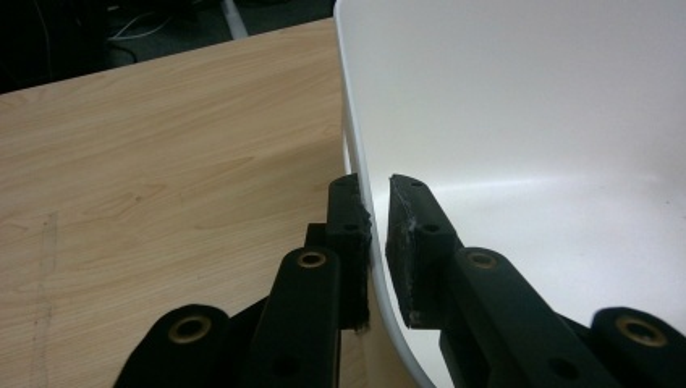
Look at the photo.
What's the camera-distance offset of the spot at pixel (185,175) beyond the spot at pixel (537,267)?
=> 7.1 centimeters
Is the gap between the camera and the spot at pixel (353,37) smaller than 10 centimeters? Answer yes or no.
=> No
Does the spot at pixel (133,157) appear closer to the camera than the spot at pixel (555,146) in this picture? Answer yes or no.
=> No
How much distance lies between the spot at pixel (555,146) and the spot at pixel (133,157), point to point?
=> 33.3 centimeters
Which has more distance from the camera: the spot at pixel (626,172) or the spot at pixel (60,41)?
=> The spot at pixel (60,41)
Between the spot at pixel (185,175) and the spot at pixel (626,172), how far is it?
=> 33.4 centimeters
